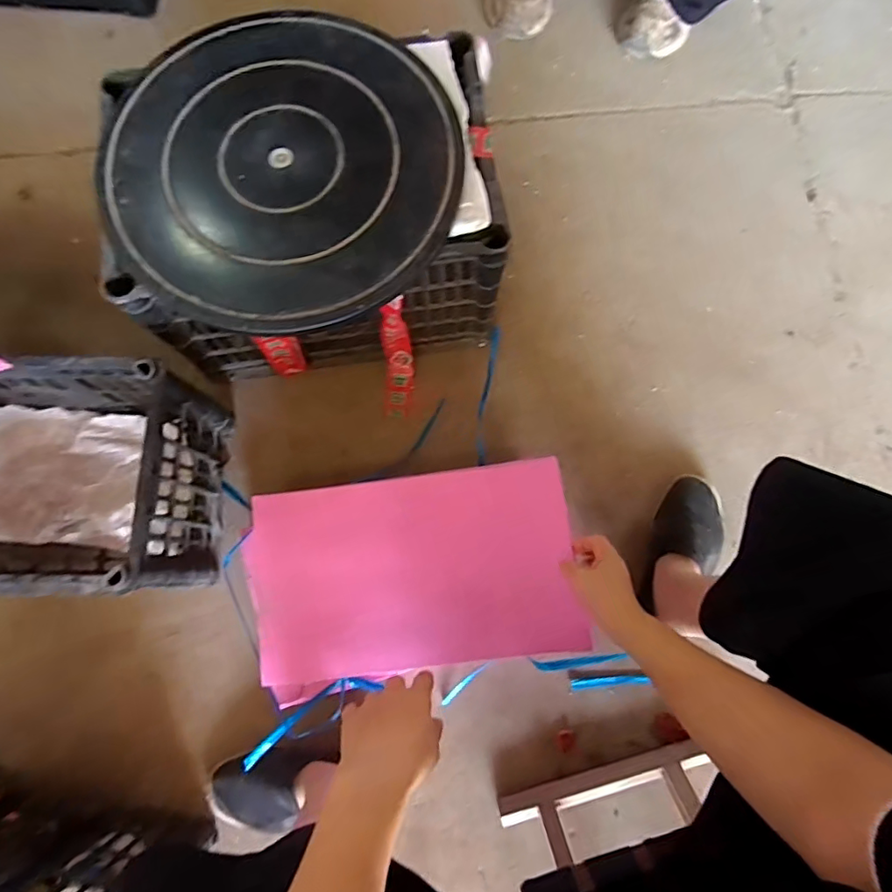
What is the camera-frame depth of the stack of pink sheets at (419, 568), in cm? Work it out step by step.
Opposite edges: (252, 602), (572, 544)
True size across the line of sight ≈ 41.9 cm
Size in pixels = √((572 - 252)² + (602 - 544)²) = 325 px
Focal length ≈ 530 px
Distance = focal length · true size / size in pixels = 530 · 41.9 / 325 = 68.3 cm
